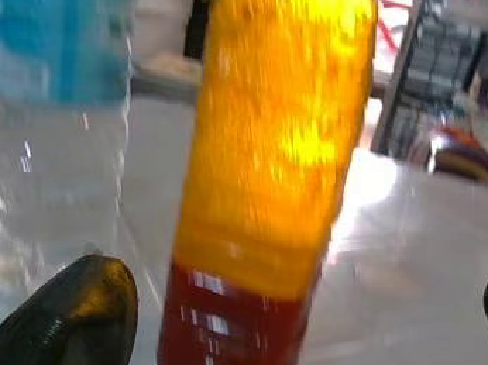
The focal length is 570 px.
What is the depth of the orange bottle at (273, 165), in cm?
19.7
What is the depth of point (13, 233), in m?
0.26
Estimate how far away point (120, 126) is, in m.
0.25
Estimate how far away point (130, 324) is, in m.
0.09
